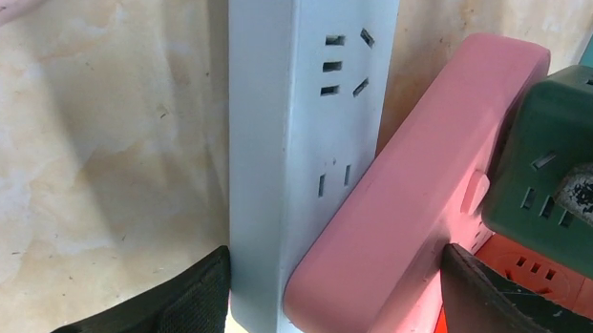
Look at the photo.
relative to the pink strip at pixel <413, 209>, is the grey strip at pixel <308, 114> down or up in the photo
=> Up
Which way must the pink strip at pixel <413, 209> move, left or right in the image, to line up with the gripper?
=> Left
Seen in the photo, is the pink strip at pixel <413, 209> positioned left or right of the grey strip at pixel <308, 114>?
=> Right
